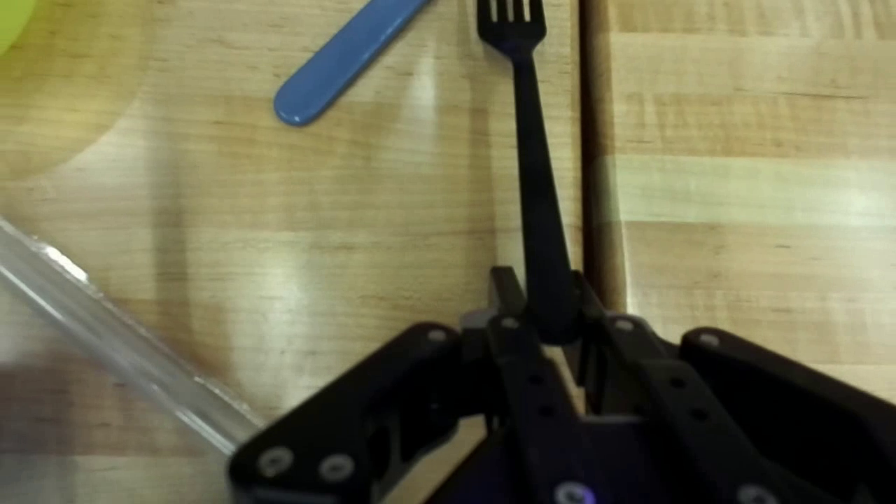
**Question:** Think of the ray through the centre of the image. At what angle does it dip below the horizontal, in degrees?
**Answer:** Approximately 80°.

